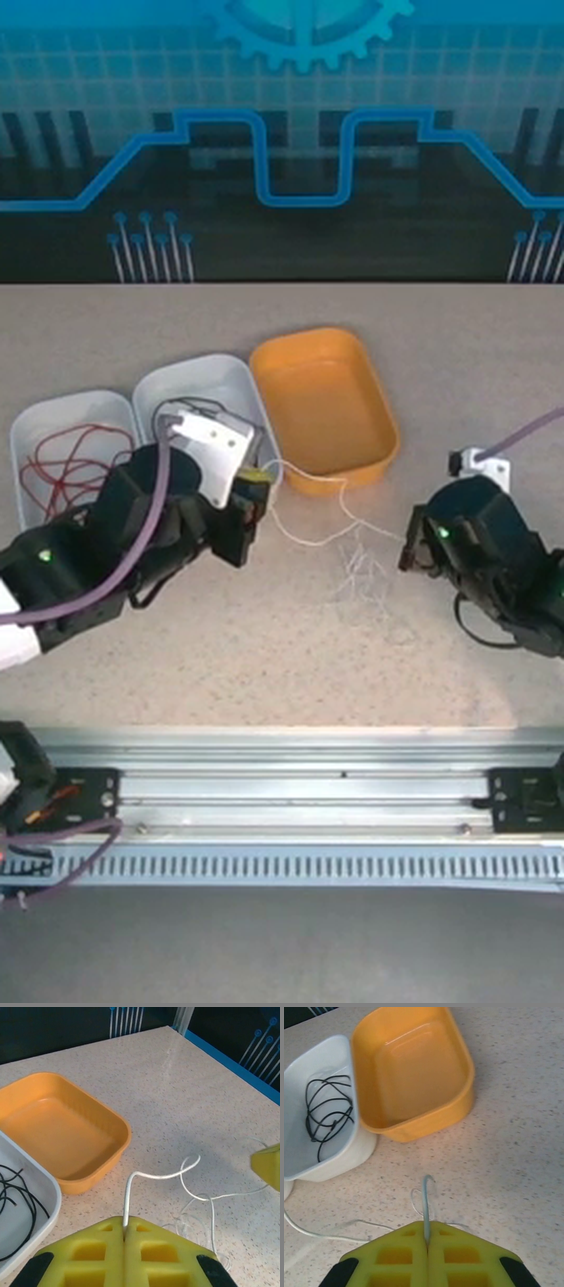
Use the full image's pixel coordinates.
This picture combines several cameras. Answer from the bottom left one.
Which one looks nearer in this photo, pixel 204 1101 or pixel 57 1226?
pixel 57 1226

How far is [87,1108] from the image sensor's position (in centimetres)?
43.0

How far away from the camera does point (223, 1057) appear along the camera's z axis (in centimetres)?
73.7

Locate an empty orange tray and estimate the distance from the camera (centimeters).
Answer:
[57,1132], 42.5 centimeters

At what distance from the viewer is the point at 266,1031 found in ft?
2.06

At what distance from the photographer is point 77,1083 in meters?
0.53

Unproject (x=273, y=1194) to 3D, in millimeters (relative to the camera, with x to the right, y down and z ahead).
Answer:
(246, 88, 437)

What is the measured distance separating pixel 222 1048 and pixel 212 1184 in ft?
1.68

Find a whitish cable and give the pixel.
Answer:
[159,1176]

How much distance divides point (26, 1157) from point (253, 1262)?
1.215 feet

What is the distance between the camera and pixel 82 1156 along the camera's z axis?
404 millimetres

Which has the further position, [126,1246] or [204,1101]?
[204,1101]

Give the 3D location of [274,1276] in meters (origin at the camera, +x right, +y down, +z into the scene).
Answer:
(0.196, 0.190, 0.348)

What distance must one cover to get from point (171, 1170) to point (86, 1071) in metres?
0.33

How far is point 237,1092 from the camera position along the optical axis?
0.61 metres

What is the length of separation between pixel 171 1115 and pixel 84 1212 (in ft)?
0.94

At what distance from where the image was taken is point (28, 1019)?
1.629 ft

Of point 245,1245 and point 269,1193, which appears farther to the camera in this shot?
point 269,1193

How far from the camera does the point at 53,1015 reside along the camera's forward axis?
525 mm
